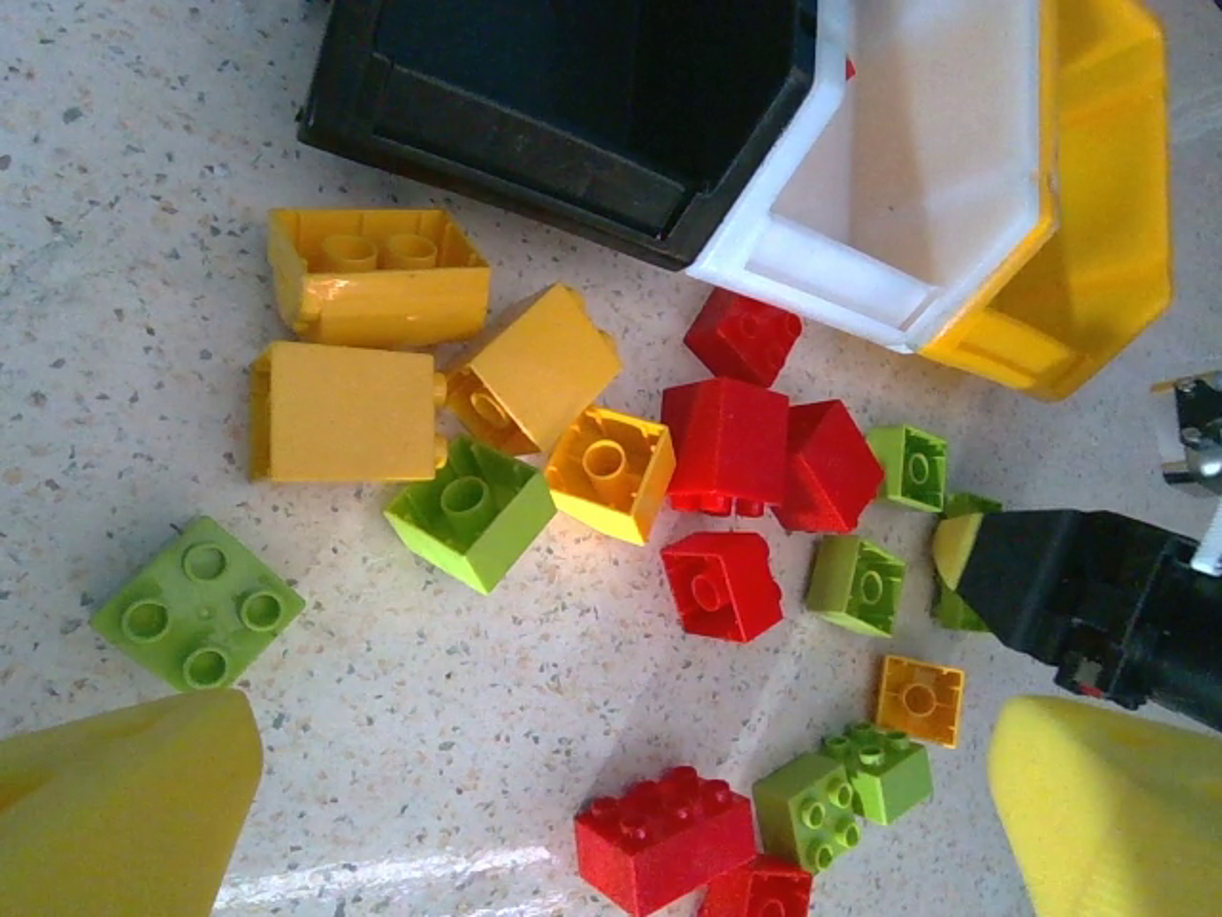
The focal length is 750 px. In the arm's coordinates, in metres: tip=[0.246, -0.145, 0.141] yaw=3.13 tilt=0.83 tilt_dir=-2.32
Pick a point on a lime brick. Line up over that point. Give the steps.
Lime brick: at (468, 520)
Spot straight below the gripper: (335, 625)
Offset right in the picture ≈ 0.025 m
Offset up in the picture ≈ 0.027 m
Picture right, in the arm's axes = (cos(yaw), sin(yaw)) = (cos(3.13), sin(3.13)) = (-1.000, 0.012)
Picture up, in the arm's axes = (-sin(yaw), cos(yaw)) = (-0.012, -1.000)
Move = offset right * picture right + offset up * picture up = 0.025 * (-1.000, 0.012) + 0.027 * (-0.012, -1.000) = (-0.025, -0.027) m
Target = tip + move = (0.246, -0.145) + (-0.025, -0.027) = (0.221, -0.172) m
Distance to move = sqrt((-0.025)^2 + (-0.027)^2) = 0.037 m
Lined up to begin with (within 0.02 m)? 0.037 >= 0.02, so no
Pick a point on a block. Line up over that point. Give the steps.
Block: at (197, 616)
Spot straight below the gripper: (335, 625)
Offset right in the picture ≈ -0.036 m
Offset up in the picture ≈ 0.006 m
Picture right, in the arm's axes = (cos(yaw), sin(yaw)) = (cos(3.13), sin(3.13)) = (-1.000, 0.012)
Picture up, in the arm's axes = (-sin(yaw), cos(yaw)) = (-0.012, -1.000)
Move = offset right * picture right + offset up * picture up = -0.036 * (-1.000, 0.012) + 0.006 * (-0.012, -1.000) = (0.036, -0.006) m
Target = tip + move = (0.246, -0.145) + (0.036, -0.006) = (0.282, -0.151) m
Distance to move = sqrt(0.036^2 + (-0.006)^2) = 0.036 m
Lined up to begin with (within 0.02 m)? 0.036 >= 0.02, so no
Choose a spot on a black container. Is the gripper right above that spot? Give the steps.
Black container: at (608, 119)
Spot straight below the gripper: (335, 625)
Offset right in the picture ≈ 0.081 m
Offset up in the picture ≈ 0.167 m
Picture right, in the arm's axes = (cos(yaw), sin(yaw)) = (cos(3.13), sin(3.13)) = (-1.000, 0.012)
Picture up, in the arm's axes = (-sin(yaw), cos(yaw)) = (-0.012, -1.000)
Move = offset right * picture right + offset up * picture up = 0.081 * (-1.000, 0.012) + 0.167 * (-0.012, -1.000) = (-0.083, -0.166) m
Target = tip + move = (0.246, -0.145) + (-0.083, -0.166) = (0.163, -0.311) m
Distance to move = sqrt((-0.083)^2 + (-0.166)^2) = 0.186 m
Lined up (within 0.02 m)? 0.186 >= 0.02, so no
